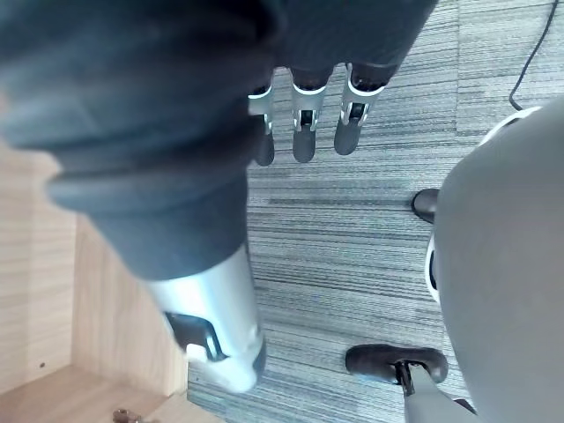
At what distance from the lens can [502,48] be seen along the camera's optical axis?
507mm

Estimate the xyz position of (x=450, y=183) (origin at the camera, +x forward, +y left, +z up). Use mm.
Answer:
(134, -89, 19)

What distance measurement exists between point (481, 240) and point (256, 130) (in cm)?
10.4

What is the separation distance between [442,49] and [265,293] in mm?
658

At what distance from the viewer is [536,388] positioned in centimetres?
9.2

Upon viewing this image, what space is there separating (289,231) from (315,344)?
270mm

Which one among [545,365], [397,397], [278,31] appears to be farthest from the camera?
[397,397]

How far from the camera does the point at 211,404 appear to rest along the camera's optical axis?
0.719 metres

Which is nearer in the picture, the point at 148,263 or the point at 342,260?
the point at 148,263

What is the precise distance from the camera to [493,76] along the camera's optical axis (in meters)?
0.512

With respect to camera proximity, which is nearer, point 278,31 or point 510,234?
point 278,31

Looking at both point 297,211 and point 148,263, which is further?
point 297,211

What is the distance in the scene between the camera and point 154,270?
0.219 ft

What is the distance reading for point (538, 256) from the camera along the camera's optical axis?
3.57 inches

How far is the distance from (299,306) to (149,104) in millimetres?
640

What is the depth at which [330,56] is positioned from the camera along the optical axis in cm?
7.7

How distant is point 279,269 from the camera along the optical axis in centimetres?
66.1

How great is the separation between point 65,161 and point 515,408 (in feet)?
0.541

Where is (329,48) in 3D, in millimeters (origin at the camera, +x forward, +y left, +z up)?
(73, -15, 47)

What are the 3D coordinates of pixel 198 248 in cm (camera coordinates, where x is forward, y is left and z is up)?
(6.4, 1.8, -0.7)

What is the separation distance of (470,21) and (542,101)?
210 millimetres

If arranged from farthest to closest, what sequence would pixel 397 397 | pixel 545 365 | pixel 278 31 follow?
pixel 397 397
pixel 545 365
pixel 278 31

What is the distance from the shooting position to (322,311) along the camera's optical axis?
622 millimetres
